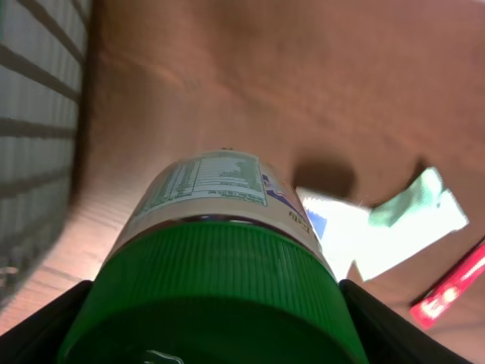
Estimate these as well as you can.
Q: Need to align with the ribbed green cap at 213,293: what's my horizontal and vertical correction?
A: 0.1 cm to the right and 2.8 cm up B: 0.1 cm to the right and 2.8 cm down
A: A
